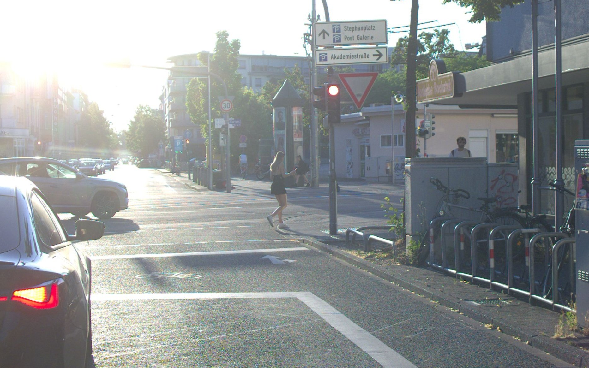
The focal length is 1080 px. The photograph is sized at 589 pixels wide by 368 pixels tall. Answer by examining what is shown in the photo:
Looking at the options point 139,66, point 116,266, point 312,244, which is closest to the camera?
point 116,266

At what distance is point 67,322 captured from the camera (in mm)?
5072

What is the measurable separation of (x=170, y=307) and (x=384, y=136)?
47907 mm

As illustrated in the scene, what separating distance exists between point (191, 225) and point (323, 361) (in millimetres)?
17375

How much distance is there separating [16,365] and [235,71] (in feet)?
176

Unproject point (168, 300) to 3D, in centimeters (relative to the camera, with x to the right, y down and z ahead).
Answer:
(-140, 129, 1208)

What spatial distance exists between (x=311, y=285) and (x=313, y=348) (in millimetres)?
4678

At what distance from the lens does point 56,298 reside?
4920mm

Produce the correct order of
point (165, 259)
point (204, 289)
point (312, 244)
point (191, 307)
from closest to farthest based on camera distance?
point (191, 307) → point (204, 289) → point (165, 259) → point (312, 244)

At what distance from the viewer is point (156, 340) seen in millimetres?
9297

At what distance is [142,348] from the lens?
8894mm

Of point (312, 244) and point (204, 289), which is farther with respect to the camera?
point (312, 244)

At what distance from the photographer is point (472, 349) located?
9118 millimetres

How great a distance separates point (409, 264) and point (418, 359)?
6.75 m

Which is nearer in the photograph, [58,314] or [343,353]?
[58,314]

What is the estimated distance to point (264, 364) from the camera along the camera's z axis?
27.1 feet

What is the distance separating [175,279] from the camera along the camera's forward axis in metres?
14.2

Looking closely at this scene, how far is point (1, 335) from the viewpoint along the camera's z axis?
185 inches

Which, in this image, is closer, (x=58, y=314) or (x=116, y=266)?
(x=58, y=314)

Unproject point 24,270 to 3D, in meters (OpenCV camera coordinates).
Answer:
(-1.22, 0.39, 4.91)

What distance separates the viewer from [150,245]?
19880 millimetres

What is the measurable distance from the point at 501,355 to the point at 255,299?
4.08 metres

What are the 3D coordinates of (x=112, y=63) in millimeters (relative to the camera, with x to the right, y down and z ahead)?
(-7975, -5252, 47311)
